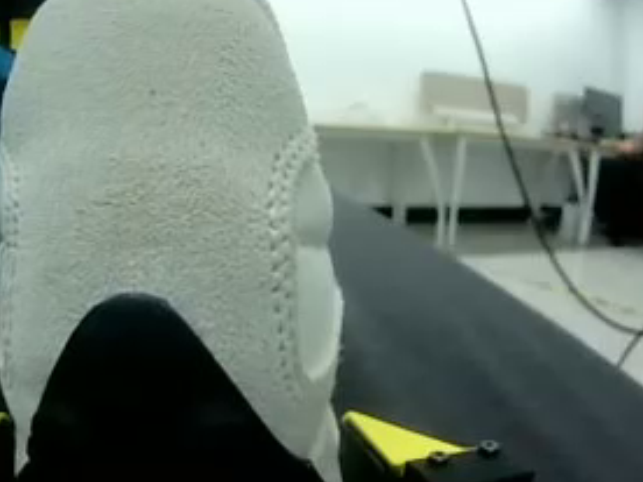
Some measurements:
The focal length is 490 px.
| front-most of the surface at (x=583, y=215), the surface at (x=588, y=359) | The surface at (x=588, y=359). |
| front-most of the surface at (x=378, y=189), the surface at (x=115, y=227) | The surface at (x=115, y=227). |
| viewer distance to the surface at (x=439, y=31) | 10.7 ft. |
